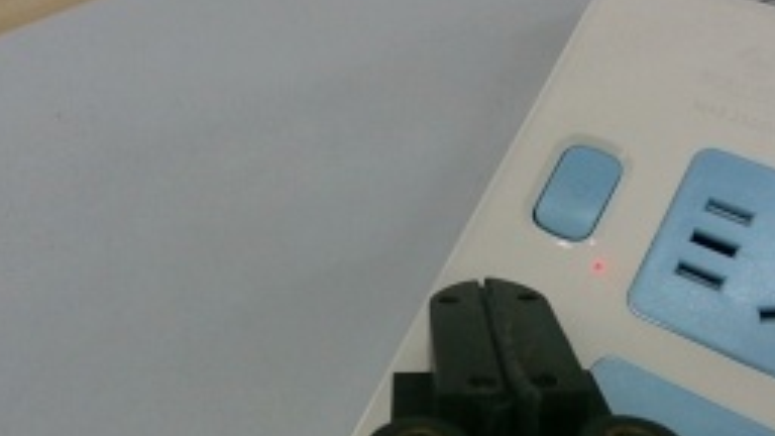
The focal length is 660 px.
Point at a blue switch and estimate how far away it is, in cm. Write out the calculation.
Position in the image: (576, 192)
Edge pixels: (550, 179), (604, 206)
Span in the image = sqrt((604 - 550)^2 + (206 - 179)^2) = 60 px
True span ≈ 1.1 cm
Depth = focal length * true span / span in the image = 660 * 1.1 / 60 = 12.1 cm
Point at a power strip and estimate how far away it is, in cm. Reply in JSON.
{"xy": [761, 216], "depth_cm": 11.0}
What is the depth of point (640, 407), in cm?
10.4
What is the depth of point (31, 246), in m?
0.17
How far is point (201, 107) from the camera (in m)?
0.18
